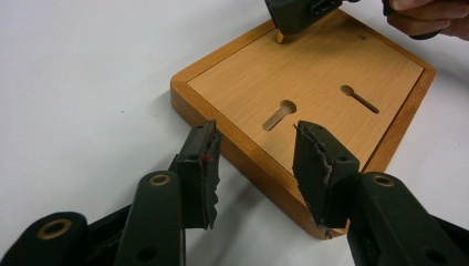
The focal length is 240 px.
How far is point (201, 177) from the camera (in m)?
0.073
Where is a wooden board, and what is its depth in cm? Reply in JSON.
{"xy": [231, 89], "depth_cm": 14.0}
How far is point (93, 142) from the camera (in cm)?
13.0
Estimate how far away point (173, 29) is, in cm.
18.9
